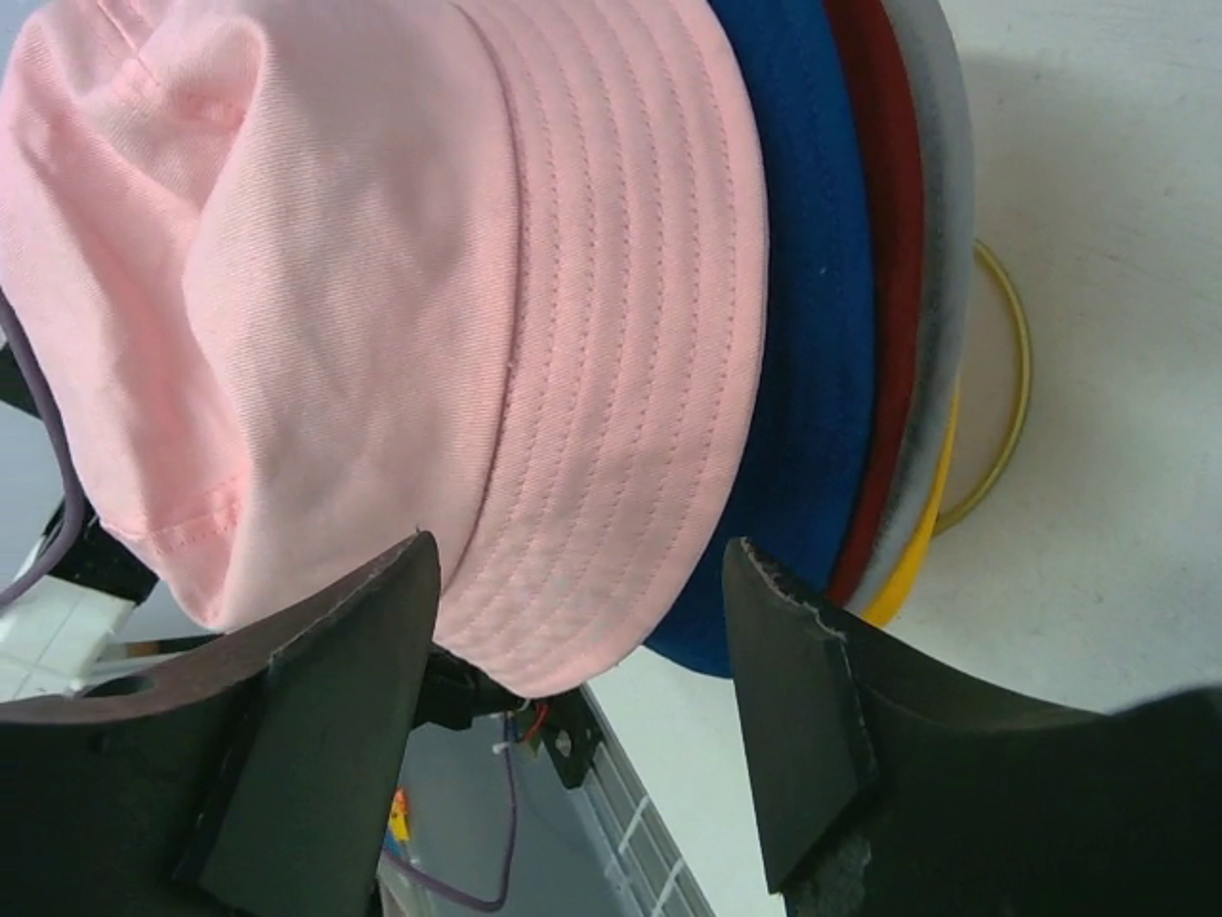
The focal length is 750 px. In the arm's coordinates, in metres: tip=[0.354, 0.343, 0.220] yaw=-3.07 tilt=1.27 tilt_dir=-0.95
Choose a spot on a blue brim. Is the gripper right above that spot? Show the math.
Blue brim: pixel (804, 457)
Going straight down, the gripper lands at: (838, 548)
Error right in the picture ≈ 0.004 m
Error up in the picture ≈ 0.022 m
Picture right, in the arm's axes = (cos(yaw), sin(yaw)) = (cos(-3.07), sin(-3.07)) = (-0.997, -0.072)
Picture up, in the arm's axes = (-sin(yaw), cos(yaw)) = (0.072, -0.997)
Move = error right × picture right + error up × picture up = 0.004 × (-0.997, -0.072) + 0.022 × (0.072, -0.997) = (-0.002, -0.022) m
Target = tip + move = (0.354, 0.343) + (-0.002, -0.022) = (0.352, 0.321) m
Distance to move = √((-0.002)² + (-0.022)²) = 0.022 m
Lined up (within 0.02 m)? 0.022 ≥ 0.02, so no
